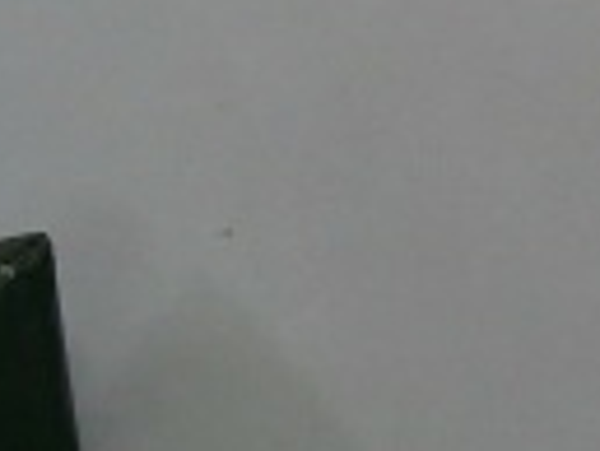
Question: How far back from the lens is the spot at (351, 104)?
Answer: 4.5 inches.

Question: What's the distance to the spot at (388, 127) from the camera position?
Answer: 4.4 inches.

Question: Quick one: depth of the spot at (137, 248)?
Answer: 4.3 inches.

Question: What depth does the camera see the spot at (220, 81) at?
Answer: 4.6 inches.

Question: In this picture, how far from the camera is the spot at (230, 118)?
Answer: 4.5 inches.

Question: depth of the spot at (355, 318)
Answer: 4.0 inches.

